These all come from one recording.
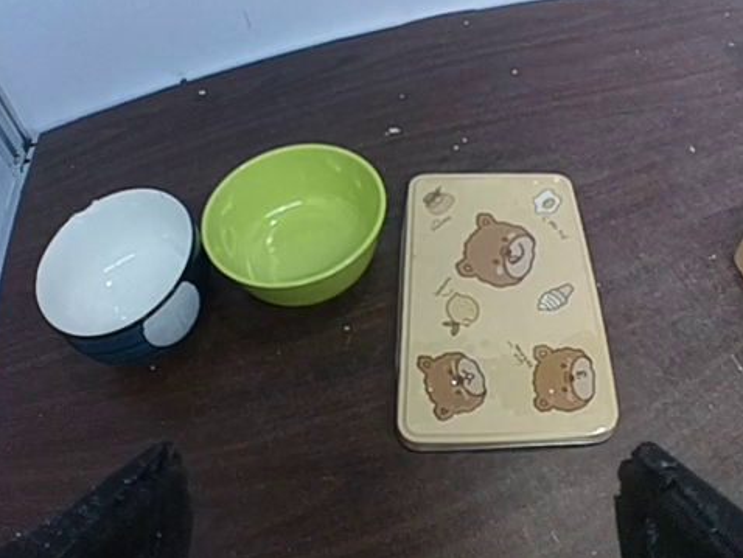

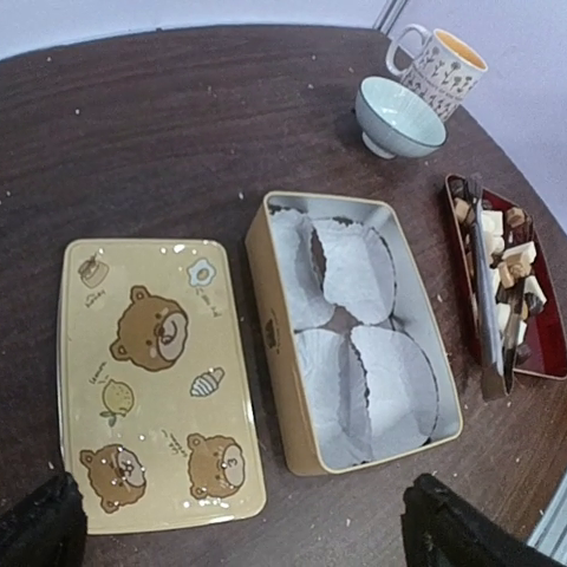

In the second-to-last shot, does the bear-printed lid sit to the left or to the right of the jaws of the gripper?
Right
